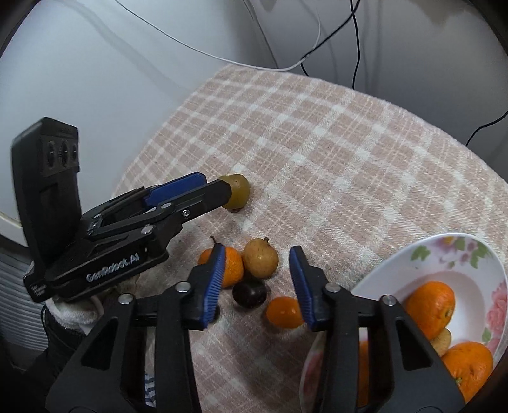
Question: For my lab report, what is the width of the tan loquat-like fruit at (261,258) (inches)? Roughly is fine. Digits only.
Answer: 1

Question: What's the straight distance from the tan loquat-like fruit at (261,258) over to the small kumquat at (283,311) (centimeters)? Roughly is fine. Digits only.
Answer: 4

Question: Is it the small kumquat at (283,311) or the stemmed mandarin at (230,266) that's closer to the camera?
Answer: small kumquat

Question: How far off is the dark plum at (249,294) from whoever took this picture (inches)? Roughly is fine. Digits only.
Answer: 5

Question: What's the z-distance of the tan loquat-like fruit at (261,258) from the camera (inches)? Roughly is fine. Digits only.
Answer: 5

